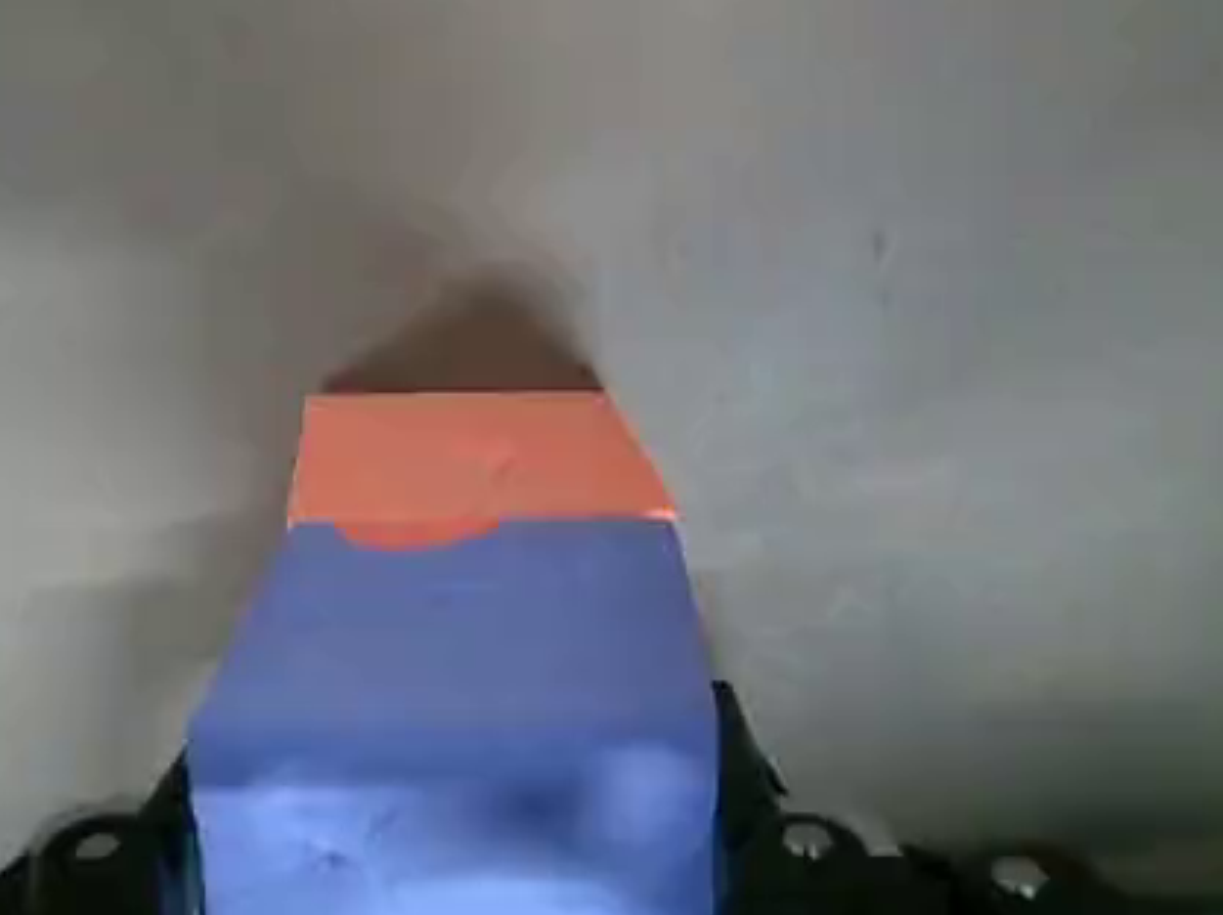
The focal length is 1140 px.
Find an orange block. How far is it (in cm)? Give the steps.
Pixel: (412, 470)
Endpoints: (296, 472), (651, 466)
Size in the image = √((651 - 296)² + (472 - 466)²) = 355 px
Real size ≈ 6.0 cm
Distance from the camera = focal length · real size / size in the image = 1140 · 6.0 / 355 = 19.3 cm
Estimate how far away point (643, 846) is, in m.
0.116
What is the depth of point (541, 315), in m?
0.232
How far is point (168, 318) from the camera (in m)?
0.224
